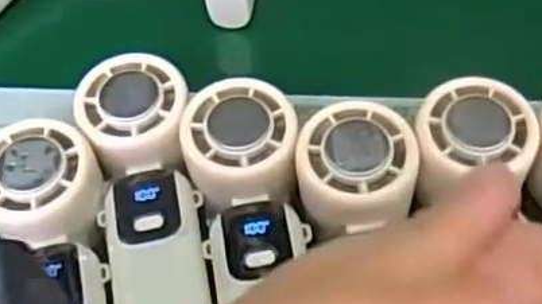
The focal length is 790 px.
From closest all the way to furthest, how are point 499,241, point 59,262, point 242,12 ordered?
point 499,241, point 59,262, point 242,12

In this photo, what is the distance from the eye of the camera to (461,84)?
0.376 metres

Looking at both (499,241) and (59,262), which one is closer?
(499,241)

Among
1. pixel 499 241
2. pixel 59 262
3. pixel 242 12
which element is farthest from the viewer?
pixel 242 12

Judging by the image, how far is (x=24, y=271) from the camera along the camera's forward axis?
230 mm

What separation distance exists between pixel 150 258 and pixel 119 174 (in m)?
0.053

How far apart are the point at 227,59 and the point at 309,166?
0.168 metres

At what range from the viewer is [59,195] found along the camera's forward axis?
0.364 meters

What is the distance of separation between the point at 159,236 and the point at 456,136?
0.143 meters

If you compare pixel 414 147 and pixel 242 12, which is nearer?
pixel 414 147

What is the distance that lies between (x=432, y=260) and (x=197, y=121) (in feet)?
0.709

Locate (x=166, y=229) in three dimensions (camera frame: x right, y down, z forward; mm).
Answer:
(-48, 35, 370)

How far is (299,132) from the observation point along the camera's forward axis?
0.370 metres

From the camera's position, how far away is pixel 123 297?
14.23 inches

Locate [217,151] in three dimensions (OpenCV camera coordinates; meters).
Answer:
(-0.025, 0.000, 0.370)

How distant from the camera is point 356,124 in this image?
366 millimetres

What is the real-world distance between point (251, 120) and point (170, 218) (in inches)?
2.32

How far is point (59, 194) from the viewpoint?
365 millimetres

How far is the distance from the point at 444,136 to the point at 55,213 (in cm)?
18.0

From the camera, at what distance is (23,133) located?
1.245ft

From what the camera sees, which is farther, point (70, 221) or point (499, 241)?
point (70, 221)

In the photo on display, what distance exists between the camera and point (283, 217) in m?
0.365

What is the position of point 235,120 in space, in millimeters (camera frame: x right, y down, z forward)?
(-17, -15, 375)
